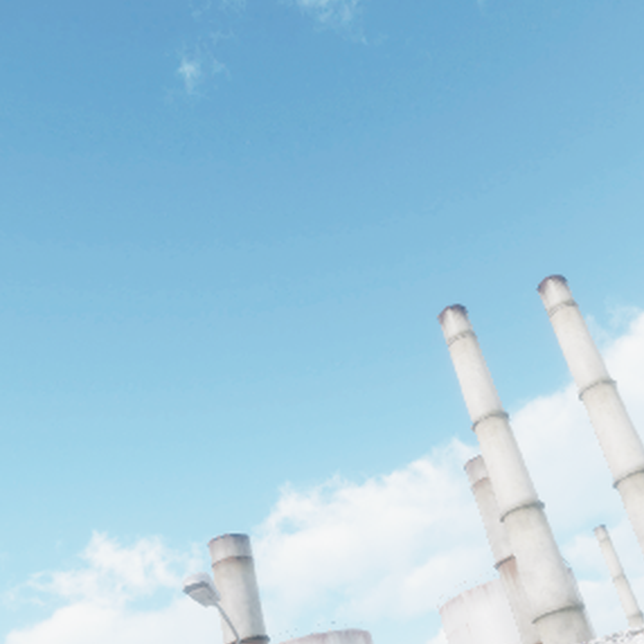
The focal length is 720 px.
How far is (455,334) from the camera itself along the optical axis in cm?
4664

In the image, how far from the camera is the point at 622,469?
38856 mm

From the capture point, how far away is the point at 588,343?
4394 centimetres

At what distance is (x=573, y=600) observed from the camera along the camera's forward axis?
3545 cm

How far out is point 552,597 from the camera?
3549cm

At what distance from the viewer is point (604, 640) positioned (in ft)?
57.7
